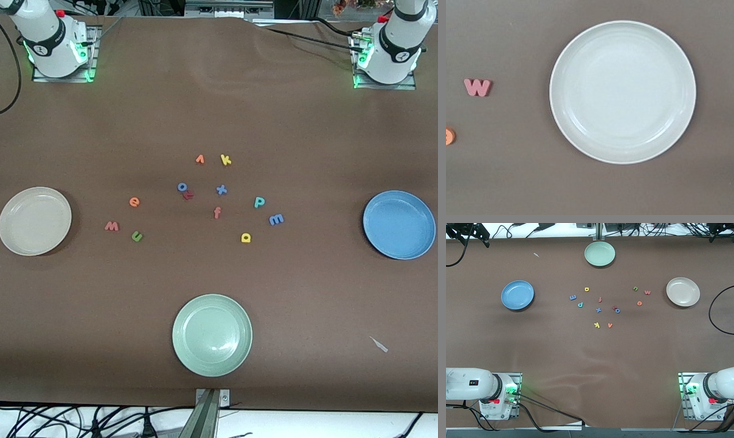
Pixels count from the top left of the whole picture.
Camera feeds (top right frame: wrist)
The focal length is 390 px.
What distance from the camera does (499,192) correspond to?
0.598 m

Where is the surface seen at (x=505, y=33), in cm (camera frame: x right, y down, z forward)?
(-11.6, -10.3, 54.5)

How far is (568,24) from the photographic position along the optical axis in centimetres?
53.3

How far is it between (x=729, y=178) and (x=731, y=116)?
0.316 ft

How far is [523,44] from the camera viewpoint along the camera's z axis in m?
0.545

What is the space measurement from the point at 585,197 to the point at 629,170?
0.080 metres

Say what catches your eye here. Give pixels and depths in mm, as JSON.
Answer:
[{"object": "beige plate", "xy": [622, 92], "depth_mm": 542}]

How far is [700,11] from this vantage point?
1.681 ft

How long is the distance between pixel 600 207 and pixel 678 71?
0.779 ft

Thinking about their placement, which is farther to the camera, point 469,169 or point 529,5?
point 469,169

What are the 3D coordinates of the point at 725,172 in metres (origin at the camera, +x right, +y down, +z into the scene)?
(0.202, 0.098, 0.555)

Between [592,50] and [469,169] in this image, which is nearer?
[592,50]

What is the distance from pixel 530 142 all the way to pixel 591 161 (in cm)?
9.5

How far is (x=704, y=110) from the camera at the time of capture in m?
0.539

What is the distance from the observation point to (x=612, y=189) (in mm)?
579

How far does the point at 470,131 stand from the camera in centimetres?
58.0

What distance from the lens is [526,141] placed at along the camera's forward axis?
1.889 ft
